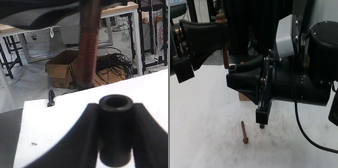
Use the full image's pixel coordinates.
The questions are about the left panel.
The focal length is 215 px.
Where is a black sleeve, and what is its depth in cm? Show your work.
Position in the image: (115, 129)
Endpoints: (115, 94), (115, 167)
Span in pixels = 167 - 94 = 73 px
Real span ≈ 3.7 cm
Depth = focal length × real span / span in pixels = 215 × 3.7 / 73 = 10.9 cm
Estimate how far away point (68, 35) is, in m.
2.840
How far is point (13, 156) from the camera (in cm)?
49.3
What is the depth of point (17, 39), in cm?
283.1
